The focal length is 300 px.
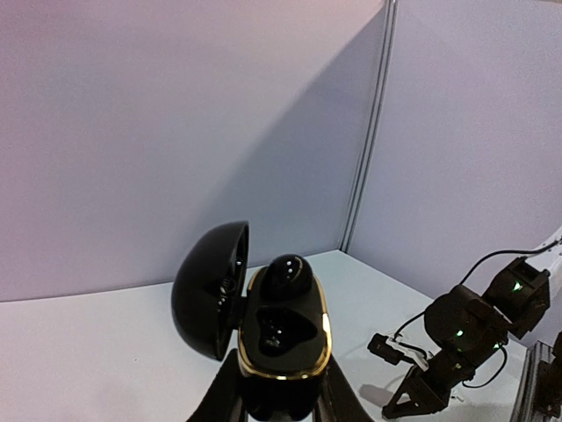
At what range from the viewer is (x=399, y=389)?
0.344 m

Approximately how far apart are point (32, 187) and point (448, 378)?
2.303 ft

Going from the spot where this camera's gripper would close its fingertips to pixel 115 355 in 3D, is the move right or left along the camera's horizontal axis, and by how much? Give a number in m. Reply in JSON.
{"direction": "left", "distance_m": 0.259}

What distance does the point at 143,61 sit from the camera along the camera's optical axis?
0.458 m

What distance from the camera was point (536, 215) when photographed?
1.926 ft

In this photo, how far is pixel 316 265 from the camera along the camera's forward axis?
0.879 meters

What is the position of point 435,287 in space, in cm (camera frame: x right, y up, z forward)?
(48.9, -25.0, 81.9)

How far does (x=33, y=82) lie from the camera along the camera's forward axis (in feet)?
1.123

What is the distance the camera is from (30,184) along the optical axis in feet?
1.275

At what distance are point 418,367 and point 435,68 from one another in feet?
2.740

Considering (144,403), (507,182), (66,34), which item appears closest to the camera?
(144,403)

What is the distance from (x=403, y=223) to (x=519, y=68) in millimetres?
607

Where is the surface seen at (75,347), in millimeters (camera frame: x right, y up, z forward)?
(-329, -228, 369)

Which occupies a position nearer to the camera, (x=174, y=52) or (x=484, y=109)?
(x=174, y=52)

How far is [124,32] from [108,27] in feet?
0.103

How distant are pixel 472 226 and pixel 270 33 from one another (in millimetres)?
741

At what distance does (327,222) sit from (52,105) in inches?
32.63

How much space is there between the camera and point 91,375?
0.331m

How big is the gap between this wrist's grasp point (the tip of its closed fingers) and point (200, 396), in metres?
0.362

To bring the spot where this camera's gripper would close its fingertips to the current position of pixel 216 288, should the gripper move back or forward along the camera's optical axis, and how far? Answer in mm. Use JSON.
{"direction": "back", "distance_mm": 27}

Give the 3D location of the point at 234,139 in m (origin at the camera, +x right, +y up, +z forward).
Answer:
(-0.097, 0.148, 0.644)

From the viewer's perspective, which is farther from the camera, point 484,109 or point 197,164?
point 484,109

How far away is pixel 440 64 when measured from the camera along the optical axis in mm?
761

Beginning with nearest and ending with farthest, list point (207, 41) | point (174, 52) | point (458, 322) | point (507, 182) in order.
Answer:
point (458, 322)
point (174, 52)
point (207, 41)
point (507, 182)

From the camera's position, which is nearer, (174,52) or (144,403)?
(144,403)

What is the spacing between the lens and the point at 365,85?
2.926 ft

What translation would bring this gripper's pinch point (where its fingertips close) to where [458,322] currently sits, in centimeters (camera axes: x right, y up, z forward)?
(20.2, -7.7, 18.5)
